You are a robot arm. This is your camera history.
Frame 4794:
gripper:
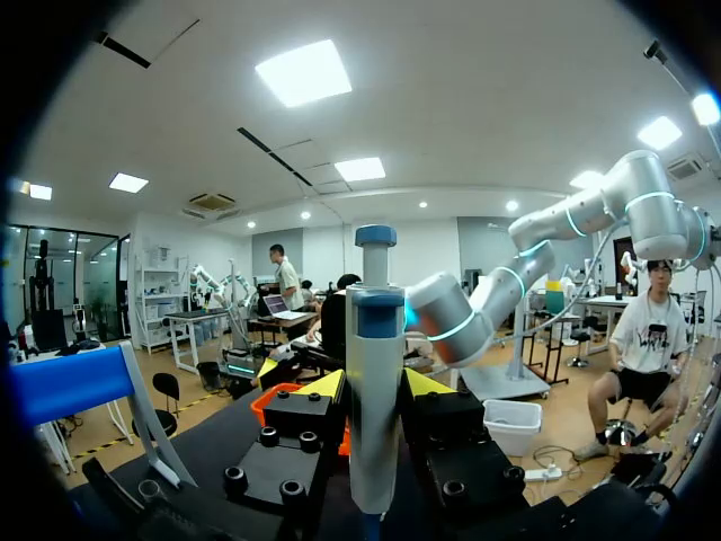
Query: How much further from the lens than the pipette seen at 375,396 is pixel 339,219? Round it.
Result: Approx. 5.0 m
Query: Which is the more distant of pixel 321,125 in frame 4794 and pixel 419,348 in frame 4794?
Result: Pixel 419,348 in frame 4794
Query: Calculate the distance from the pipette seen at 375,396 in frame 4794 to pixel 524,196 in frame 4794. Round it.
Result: Approx. 4.6 m
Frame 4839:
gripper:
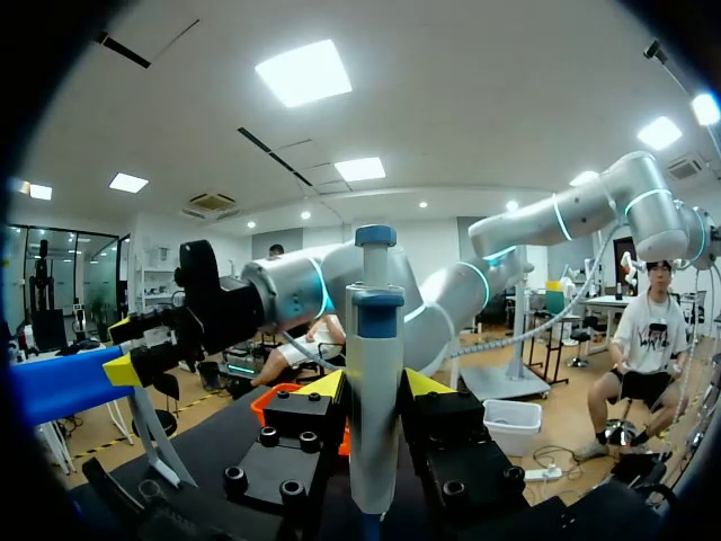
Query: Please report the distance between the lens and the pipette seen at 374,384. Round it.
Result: Approx. 0.1 m
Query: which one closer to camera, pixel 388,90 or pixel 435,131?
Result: Pixel 388,90
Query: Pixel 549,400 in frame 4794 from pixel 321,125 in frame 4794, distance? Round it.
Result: Approx. 3.4 m
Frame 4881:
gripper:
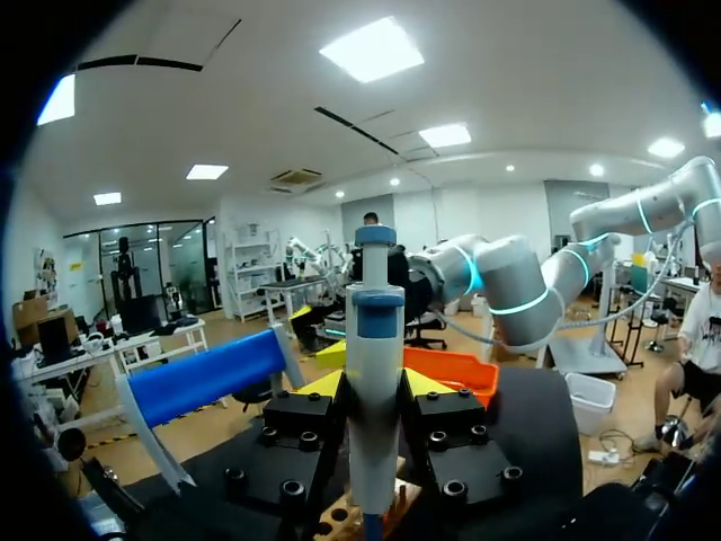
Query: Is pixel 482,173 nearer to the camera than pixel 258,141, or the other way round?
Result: Pixel 258,141
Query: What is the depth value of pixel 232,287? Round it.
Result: Approx. 4.2 m
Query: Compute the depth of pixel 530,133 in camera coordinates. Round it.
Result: Approx. 2.2 m
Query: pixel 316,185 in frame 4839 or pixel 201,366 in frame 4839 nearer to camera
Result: Pixel 201,366 in frame 4839
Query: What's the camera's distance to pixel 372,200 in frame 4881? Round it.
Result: Approx. 6.0 m
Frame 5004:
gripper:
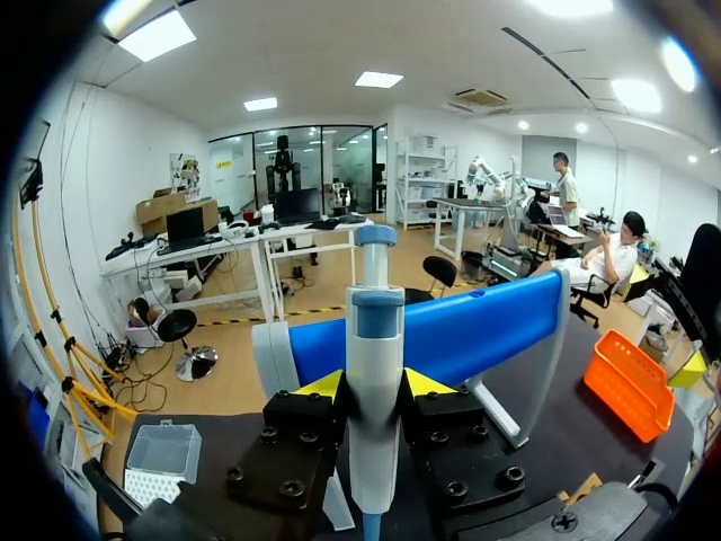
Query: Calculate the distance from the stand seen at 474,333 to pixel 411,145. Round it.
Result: Approx. 4.8 m
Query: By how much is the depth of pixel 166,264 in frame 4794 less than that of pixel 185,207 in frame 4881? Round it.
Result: 0.8 m
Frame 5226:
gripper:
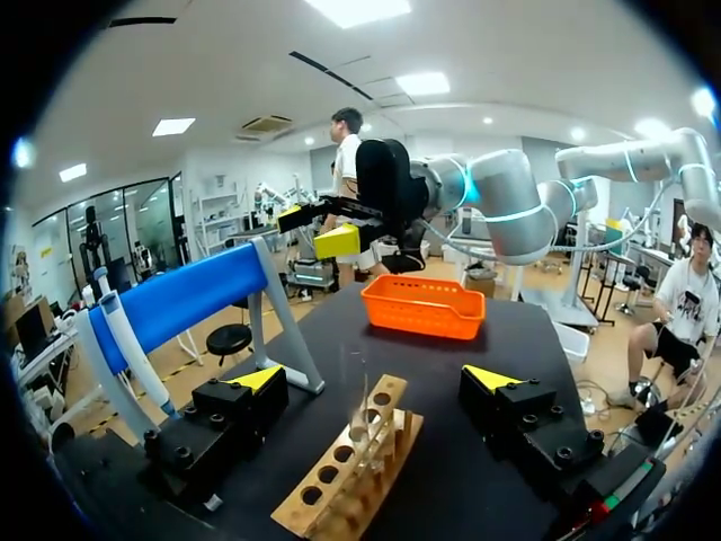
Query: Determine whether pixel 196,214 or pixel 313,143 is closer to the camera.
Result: Pixel 196,214
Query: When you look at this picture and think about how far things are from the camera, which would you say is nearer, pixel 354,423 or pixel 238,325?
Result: Pixel 354,423
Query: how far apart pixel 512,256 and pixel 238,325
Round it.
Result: Approx. 1.5 m
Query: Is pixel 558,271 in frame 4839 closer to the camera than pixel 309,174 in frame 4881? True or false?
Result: False
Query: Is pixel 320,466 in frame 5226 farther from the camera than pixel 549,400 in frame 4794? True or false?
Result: False
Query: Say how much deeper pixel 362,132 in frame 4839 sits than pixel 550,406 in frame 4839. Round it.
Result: Approx. 0.7 m
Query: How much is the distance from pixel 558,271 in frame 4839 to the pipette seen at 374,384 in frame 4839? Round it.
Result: Approx. 6.4 m
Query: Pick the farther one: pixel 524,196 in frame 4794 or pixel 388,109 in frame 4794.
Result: Pixel 524,196 in frame 4794
